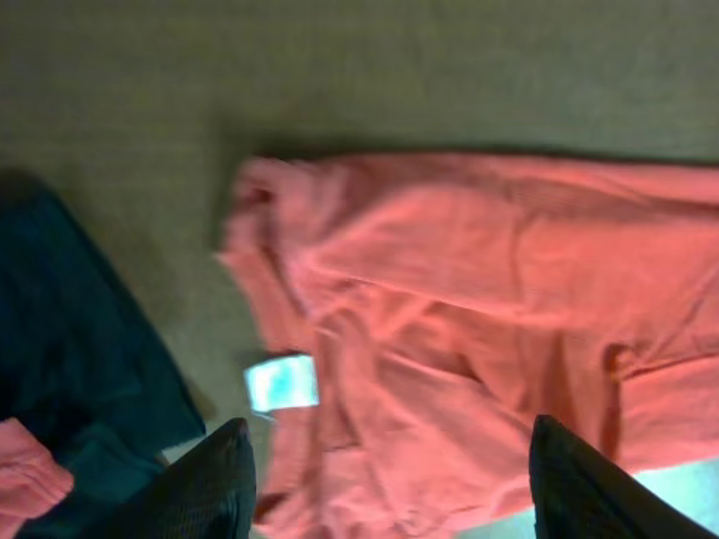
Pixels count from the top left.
depth from camera for pixel (x=502, y=38)
(Unit: centimetres) No need to be exact. Digits only.
27
Is pixel (x=312, y=454) out past 20 cm from the camera?
yes
Depth to pixel (x=369, y=289), please. (Unit: centimetres) No need to be exact. Digits only.
29
